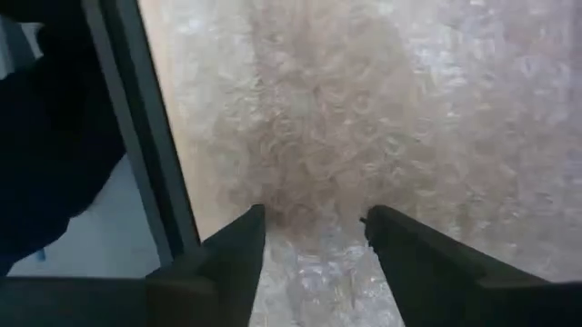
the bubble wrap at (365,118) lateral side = Right
